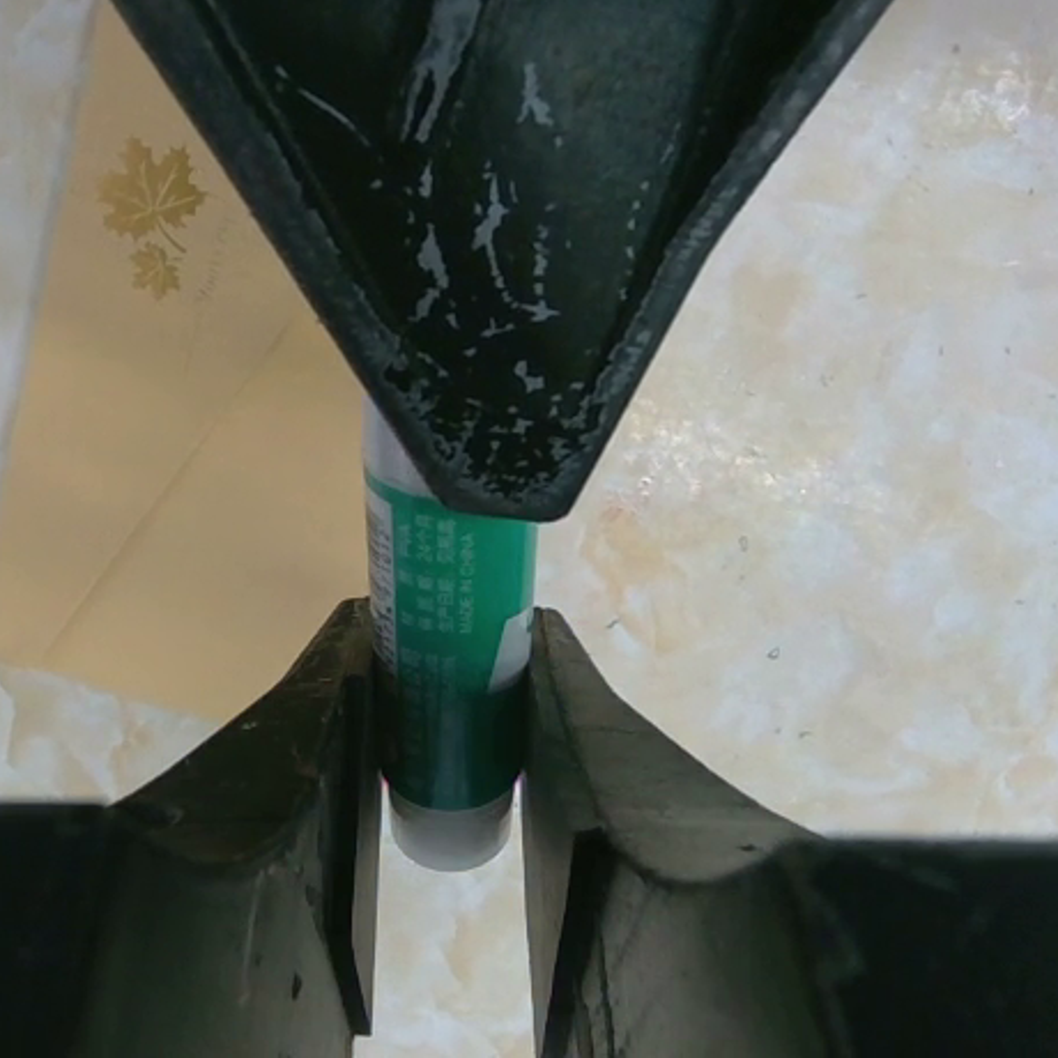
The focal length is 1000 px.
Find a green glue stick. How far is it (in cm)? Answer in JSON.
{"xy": [451, 562], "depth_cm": 10.3}
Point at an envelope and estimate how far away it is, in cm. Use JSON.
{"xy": [173, 539], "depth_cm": 23.5}
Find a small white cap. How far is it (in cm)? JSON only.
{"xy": [451, 840], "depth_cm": 12.9}
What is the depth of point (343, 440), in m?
0.23
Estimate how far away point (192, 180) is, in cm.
21.4
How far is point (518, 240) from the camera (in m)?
0.07
